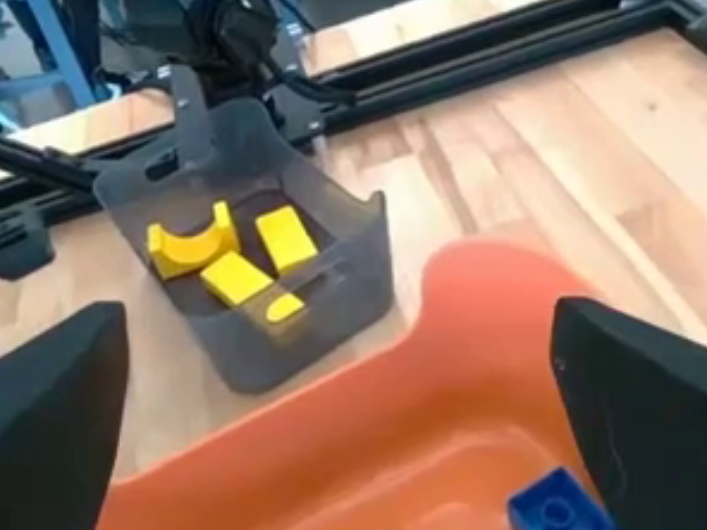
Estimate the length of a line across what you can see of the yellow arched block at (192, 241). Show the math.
True size ~ 6.1 cm
Edges: (152, 255), (233, 227)
Size in pixels = sqrt((233 - 152)**2 + (255 - 227)**2) = 86 px
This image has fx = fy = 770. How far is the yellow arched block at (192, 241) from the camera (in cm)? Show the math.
Depth = focal length * true size / size in pixels = 770 * 6.1 / 86 = 54.6 cm
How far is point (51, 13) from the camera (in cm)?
186.8
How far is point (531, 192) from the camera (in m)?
0.534
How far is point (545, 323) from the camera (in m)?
0.341
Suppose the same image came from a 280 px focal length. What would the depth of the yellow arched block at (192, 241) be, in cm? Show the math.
Depth = focal length * true size / size in pixels = 280 * 6.1 / 86 = 19.9 cm
